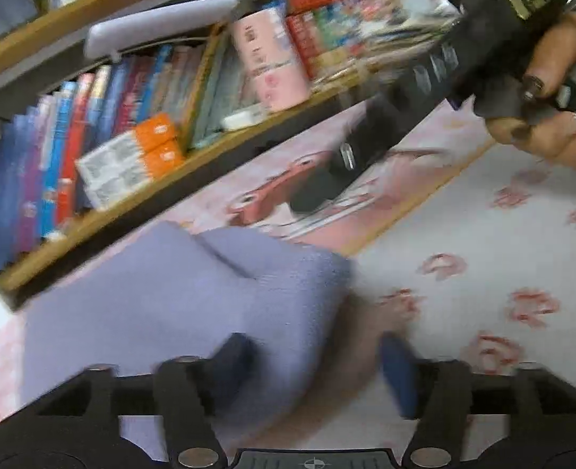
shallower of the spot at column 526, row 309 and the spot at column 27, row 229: the spot at column 526, row 309
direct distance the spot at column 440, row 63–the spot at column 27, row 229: 59.3 centimeters
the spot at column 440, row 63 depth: 14.1 centimeters
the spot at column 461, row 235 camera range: 24.5 centimeters
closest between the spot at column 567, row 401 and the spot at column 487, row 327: the spot at column 567, row 401
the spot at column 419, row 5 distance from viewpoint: 70.1 centimeters
